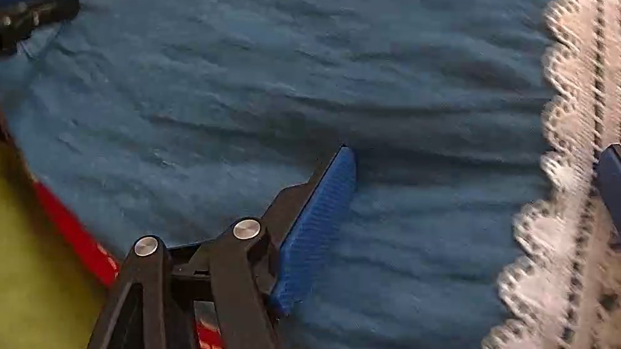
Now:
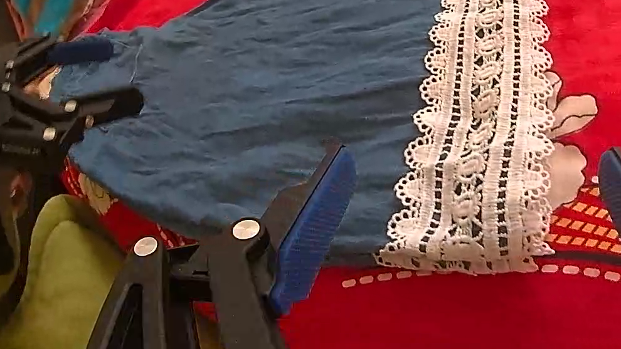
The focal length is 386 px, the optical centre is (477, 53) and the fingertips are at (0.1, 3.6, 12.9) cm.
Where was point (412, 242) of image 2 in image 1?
out of view
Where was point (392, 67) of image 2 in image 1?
[485, 62]
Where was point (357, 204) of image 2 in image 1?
[427, 306]
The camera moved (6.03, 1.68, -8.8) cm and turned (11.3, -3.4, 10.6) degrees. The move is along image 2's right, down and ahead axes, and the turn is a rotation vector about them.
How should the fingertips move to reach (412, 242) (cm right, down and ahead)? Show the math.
Match in image 1: out of view, so can't triangulate
Depth ≈ 13.8 cm
Right of the camera ≈ -2.6 cm
Down from the camera ≈ 7.5 cm
Offset = (right, down, depth) - fingertips = (-2.6, 7.5, 13.8) - (0.1, 3.6, 12.9) = (-2.7, 3.9, 0.9) cm
Would closing now pinch that exact spot? no
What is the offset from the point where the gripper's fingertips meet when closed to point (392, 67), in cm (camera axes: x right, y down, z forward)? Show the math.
Match in image 1: (485, 62)
Lens distortion: small
With the camera's turn undone = (485, 62) rotated by (-11.3, 3.4, -10.6) degrees = (517, 135)
Parallax in x = 517 - 392 = 125 px
Pixels from centre = 517 - 477 = 40 px
Depth = (focal length * move right - pixels from centre * move ahead) / parallax = (386 * 6.03 - 40 * (-8.8)) / 125 = (2327.58 - (-352)) / 125 = 2679.58 / 125 = 21.4 cm
Right of the camera = (x - centre x) * depth / focal length = (392 - 477) * 21.4 / 386 = -4.7 cm
Down from the camera = (y - centre y) * depth / focal length = (67 - 53) * 21.4 / 386 = 0.8 cm
Offset = (right, down, depth) - fingertips = (-4.7, 0.8, 21.4) - (0.1, 3.6, 12.9) = (-4.8, -2.8, 8.5) cm
Would closing now pinch that exact spot? no
